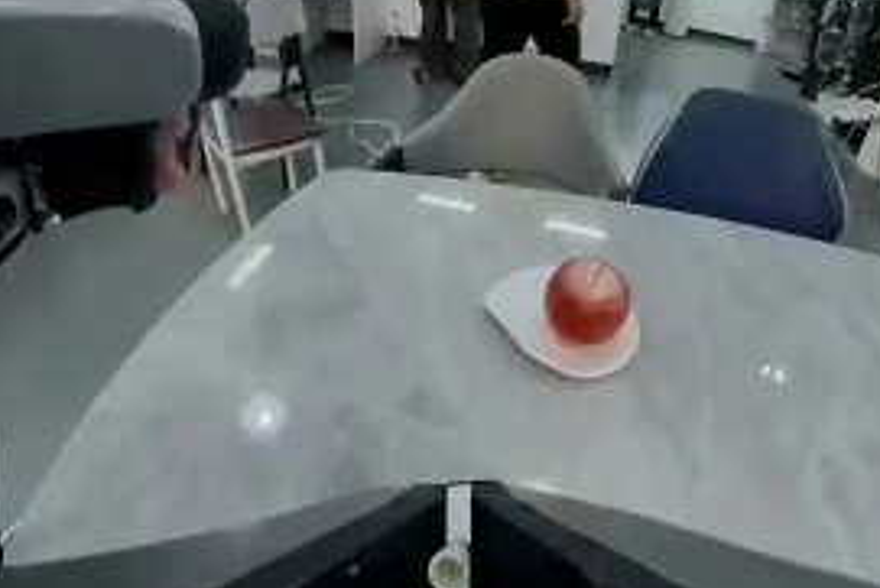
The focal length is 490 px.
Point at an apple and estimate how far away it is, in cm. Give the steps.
Location: (582, 294)
Edge pixels: (589, 258), (589, 345)
Apparent size = 345 - 258 = 87 px
Physical size ≈ 8.0 cm
Depth = focal length × physical size / apparent size = 490 × 8.0 / 87 = 45.1 cm
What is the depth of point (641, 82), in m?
3.704
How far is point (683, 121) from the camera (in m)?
0.873
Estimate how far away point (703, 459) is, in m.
0.361
